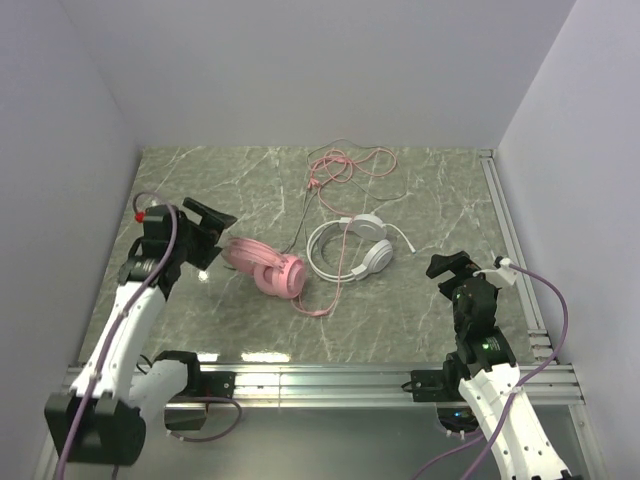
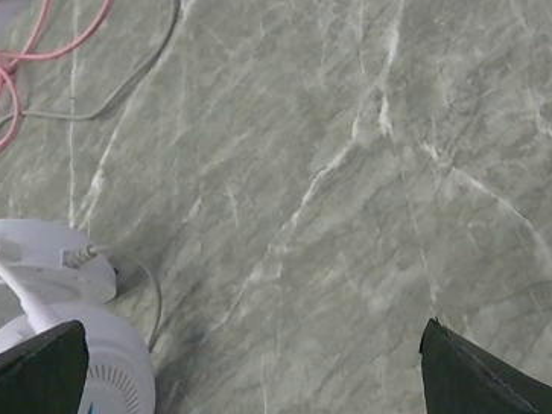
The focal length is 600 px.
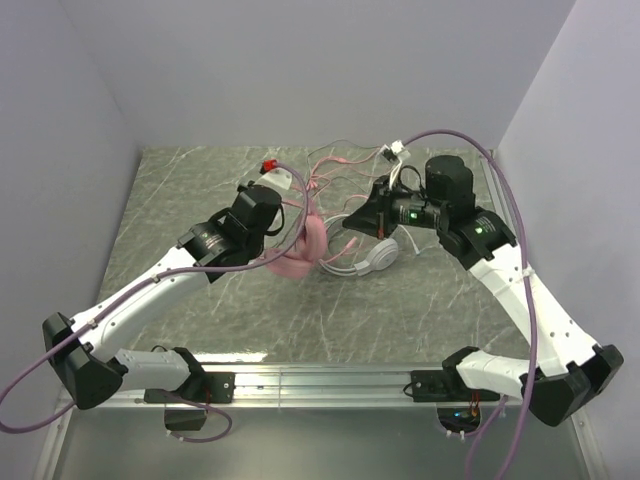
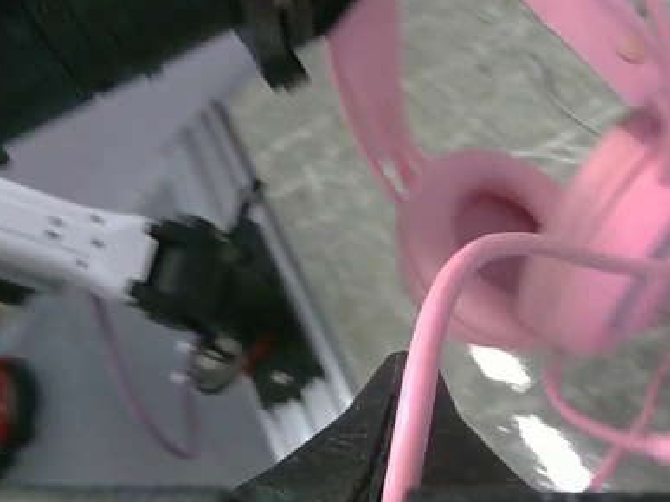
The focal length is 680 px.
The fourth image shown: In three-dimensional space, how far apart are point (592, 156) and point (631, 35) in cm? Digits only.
4.4
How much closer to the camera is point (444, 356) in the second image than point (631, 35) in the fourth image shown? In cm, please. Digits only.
8.9
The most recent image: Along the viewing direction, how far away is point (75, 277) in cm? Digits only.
53.1
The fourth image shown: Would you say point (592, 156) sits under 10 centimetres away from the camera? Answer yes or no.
no
